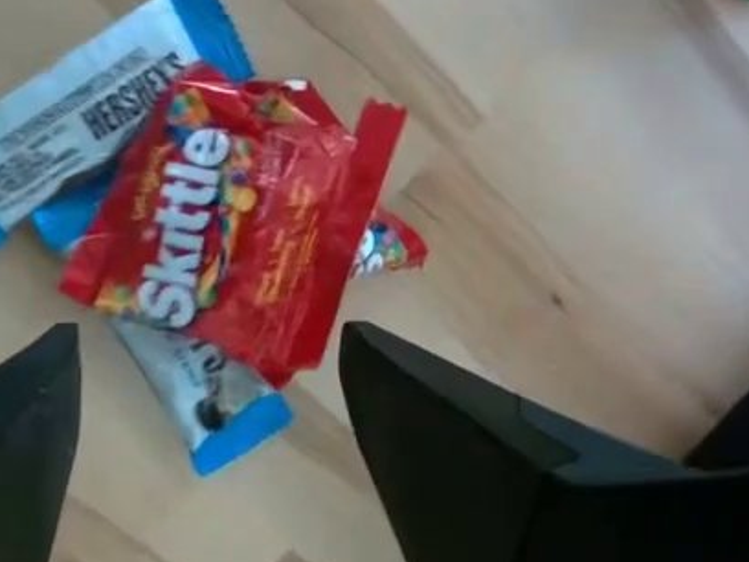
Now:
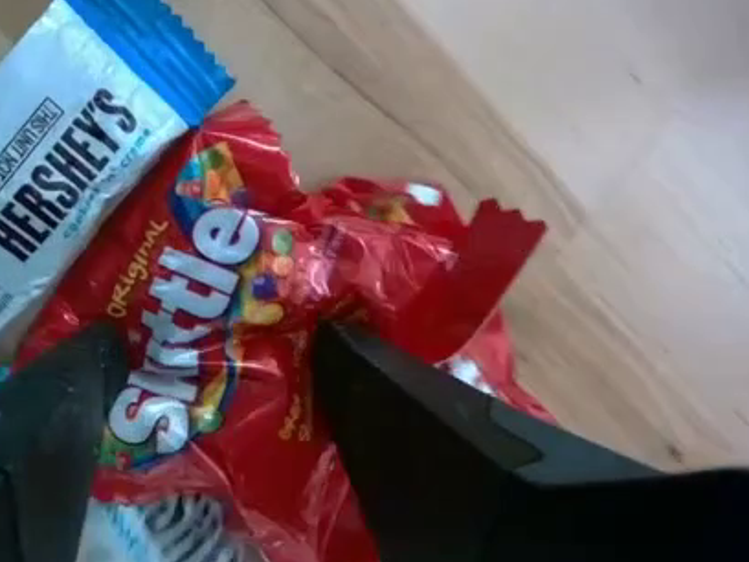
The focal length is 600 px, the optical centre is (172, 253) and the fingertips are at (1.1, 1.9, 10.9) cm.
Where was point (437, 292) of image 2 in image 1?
[349, 168]
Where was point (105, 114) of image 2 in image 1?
[170, 67]
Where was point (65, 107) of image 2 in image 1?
[149, 55]
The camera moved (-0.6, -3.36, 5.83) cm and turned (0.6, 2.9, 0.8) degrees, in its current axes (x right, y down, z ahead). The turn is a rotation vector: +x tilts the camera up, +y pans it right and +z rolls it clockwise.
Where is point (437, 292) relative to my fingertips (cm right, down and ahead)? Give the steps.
Match in image 1: (349, 168)
Lens distortion: small
Corrected for the turn = (349, 168) rotated by (-0.6, -2.9, -0.8) degrees = (315, 173)
Shift in x = 315 − 437 = -122 px
Pixels from centre = 315 − 172 = 143 px
Depth = (focal length × move right − pixels from centre × move ahead) ÷ shift = (600 × (-0.6) − 143 × 5.83) ÷ (-122) = (-360 − 833.69) ÷ (-122) = -1193.69 ÷ (-122) = 9.8 cm
Right of the camera = (x − centre x) × depth ÷ focal length = (437 − 172) × 9.8 ÷ 600 = 4.3 cm
Down from the camera = (y − centre y) × depth ÷ focal length = (292 − 253) × 9.8 ÷ 600 = 0.6 cm
Offset = (right, down, depth) − fingertips = (4.3, 0.6, 9.8) − (1.1, 1.9, 10.9) = (3.2, -1.3, -1.1) cm
Is that point where the fingertips would close? maybe
